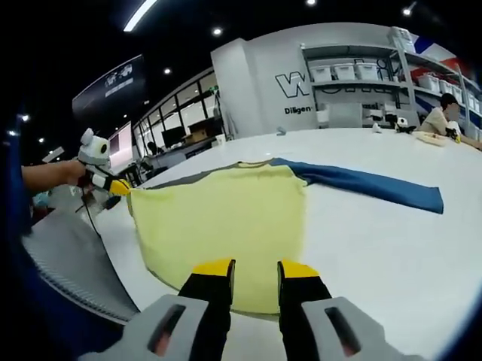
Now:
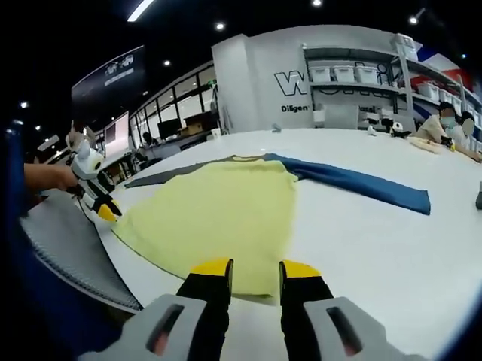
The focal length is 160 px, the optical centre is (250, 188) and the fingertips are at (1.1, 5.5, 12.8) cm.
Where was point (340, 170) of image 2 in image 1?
[349, 171]
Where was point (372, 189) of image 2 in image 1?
[382, 190]
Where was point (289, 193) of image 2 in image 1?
[298, 198]
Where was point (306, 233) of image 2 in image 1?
[317, 241]
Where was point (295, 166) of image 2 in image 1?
[303, 170]
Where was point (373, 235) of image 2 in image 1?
[387, 239]
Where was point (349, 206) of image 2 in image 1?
[360, 210]
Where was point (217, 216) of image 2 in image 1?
[225, 226]
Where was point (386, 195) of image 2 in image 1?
[397, 195]
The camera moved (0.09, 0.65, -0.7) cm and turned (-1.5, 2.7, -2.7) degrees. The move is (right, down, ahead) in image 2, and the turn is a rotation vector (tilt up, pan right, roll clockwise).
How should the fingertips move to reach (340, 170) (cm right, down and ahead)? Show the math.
In image 1: (349, 171)
Lens distortion: too large to triangulate
Depth ≈ 30.1 cm
Right of the camera ≈ 19.3 cm
Down from the camera ≈ -3.9 cm
Offset = (right, down, depth) - fingertips = (19.3, -3.9, 30.1) - (1.1, 5.5, 12.8) = (18.2, -9.4, 17.3) cm
Would closing now pinch that exact spot? no
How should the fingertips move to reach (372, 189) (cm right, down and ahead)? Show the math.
In image 1: (382, 190)
Lens distortion: too large to triangulate
Depth ≈ 22.2 cm
Right of the camera ≈ 21.5 cm
Down from the camera ≈ 0.1 cm
Offset = (right, down, depth) - fingertips = (21.5, 0.1, 22.2) - (1.1, 5.5, 12.8) = (20.4, -5.4, 9.4) cm
Would closing now pinch that exact spot? no
